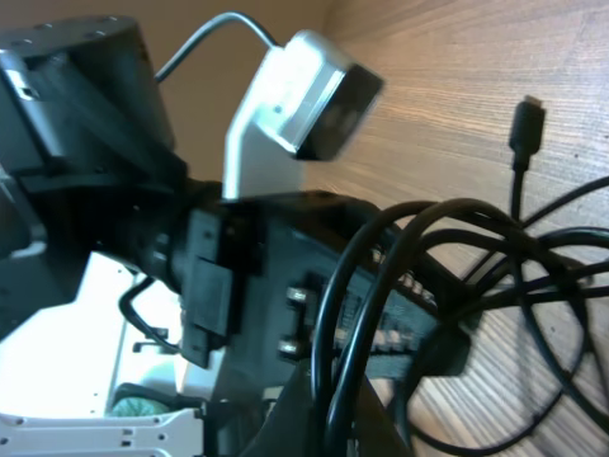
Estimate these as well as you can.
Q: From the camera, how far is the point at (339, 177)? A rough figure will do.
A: Its depth is about 0.63 metres.
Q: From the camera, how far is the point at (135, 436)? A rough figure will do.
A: Its depth is about 0.37 metres.
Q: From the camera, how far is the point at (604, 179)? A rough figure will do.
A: Its depth is about 0.25 metres.
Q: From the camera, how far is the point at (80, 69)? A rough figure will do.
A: Its depth is about 0.17 metres.
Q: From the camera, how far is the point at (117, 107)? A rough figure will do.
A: Its depth is about 0.18 metres.
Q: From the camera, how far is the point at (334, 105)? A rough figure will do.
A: Its depth is about 0.14 metres.
